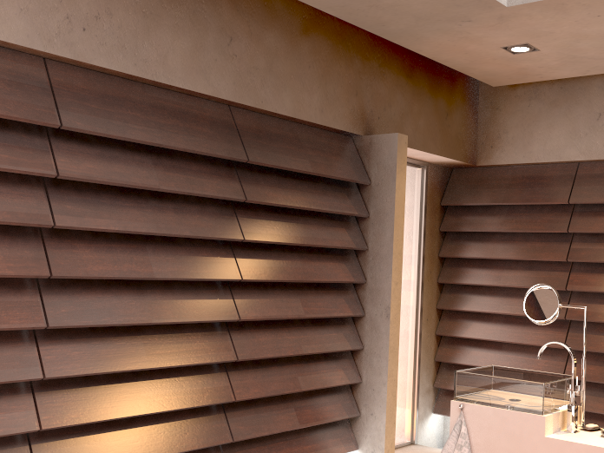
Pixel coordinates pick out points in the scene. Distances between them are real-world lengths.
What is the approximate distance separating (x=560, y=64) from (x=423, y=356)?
2.22m

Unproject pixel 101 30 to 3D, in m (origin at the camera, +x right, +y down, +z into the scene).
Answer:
(-0.82, -0.80, 3.19)

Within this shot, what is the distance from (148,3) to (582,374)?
2437 millimetres

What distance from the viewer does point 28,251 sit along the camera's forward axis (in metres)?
2.94

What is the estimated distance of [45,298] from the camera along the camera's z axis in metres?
3.00

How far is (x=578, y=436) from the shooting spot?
2.98m

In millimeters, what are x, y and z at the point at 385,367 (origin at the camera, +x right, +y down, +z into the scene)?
(469, 788, 4286)

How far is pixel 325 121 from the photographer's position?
13.9 feet

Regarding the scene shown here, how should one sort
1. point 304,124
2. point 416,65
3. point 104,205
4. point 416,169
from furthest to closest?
point 416,169 > point 416,65 > point 304,124 > point 104,205

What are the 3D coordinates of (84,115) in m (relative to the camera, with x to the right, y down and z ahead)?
(-0.85, -0.44, 3.09)

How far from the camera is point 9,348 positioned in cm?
290

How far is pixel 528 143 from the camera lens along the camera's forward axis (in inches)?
207

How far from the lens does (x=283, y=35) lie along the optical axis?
13.1 feet

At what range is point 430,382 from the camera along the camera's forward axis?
218 inches

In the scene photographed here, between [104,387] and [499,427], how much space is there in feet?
5.30

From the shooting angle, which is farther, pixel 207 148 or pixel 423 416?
pixel 423 416

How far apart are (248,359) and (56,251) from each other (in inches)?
44.1

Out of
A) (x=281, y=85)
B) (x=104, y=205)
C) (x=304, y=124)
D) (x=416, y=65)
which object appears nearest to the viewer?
(x=104, y=205)

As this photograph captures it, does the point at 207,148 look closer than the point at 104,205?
No

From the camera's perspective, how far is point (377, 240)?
14.4 ft

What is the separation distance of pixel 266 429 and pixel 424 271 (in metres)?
2.06

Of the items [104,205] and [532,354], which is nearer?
[104,205]

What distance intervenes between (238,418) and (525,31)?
2.45m
